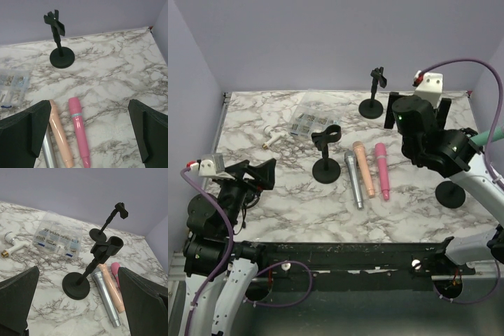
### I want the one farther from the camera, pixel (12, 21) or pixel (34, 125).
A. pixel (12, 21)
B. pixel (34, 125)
A

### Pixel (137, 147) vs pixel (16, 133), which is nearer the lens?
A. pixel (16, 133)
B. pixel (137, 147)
A

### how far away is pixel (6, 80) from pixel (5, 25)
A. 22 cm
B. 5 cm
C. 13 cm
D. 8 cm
A

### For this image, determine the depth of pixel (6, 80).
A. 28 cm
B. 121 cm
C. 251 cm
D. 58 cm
D

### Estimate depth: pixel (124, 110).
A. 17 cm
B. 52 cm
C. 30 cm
B

